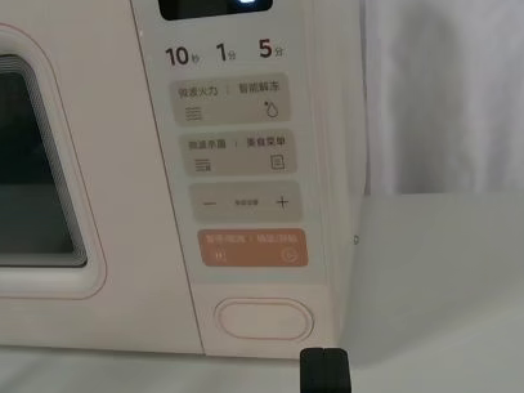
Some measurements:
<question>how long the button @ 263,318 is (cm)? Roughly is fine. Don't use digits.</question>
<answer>five centimetres</answer>
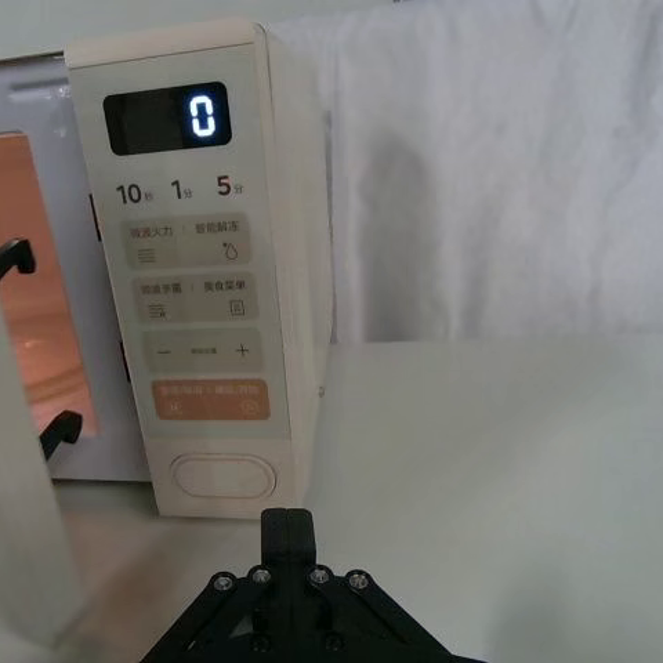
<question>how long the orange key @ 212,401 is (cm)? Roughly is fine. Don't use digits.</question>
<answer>six centimetres</answer>
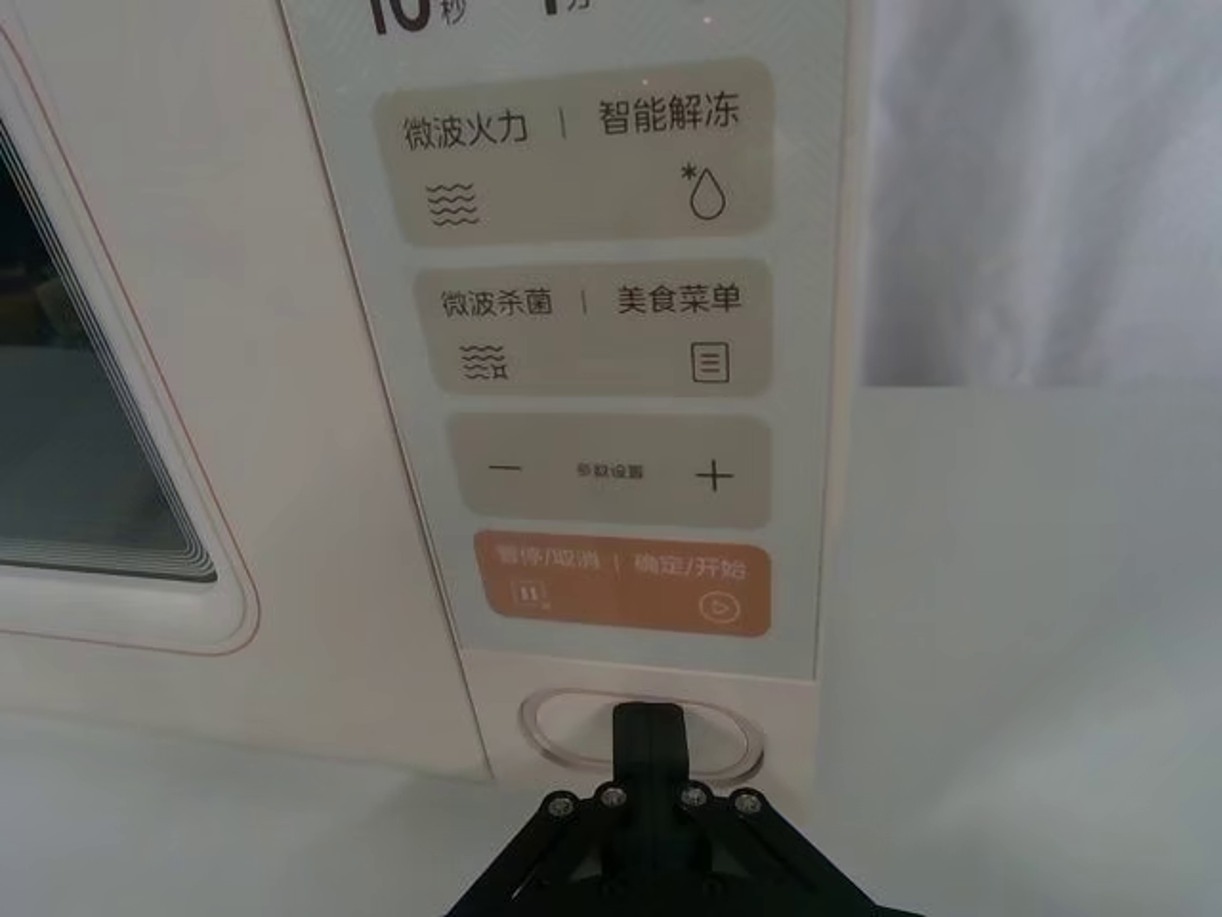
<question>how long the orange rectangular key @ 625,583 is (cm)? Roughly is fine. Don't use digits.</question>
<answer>six centimetres</answer>
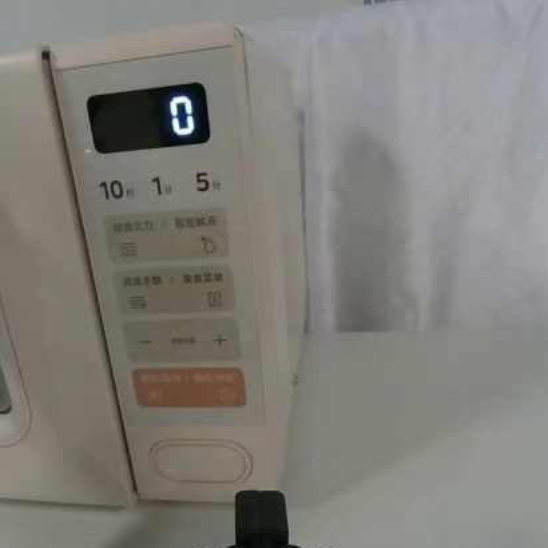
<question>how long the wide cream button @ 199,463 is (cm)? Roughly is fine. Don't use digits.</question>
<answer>six centimetres</answer>
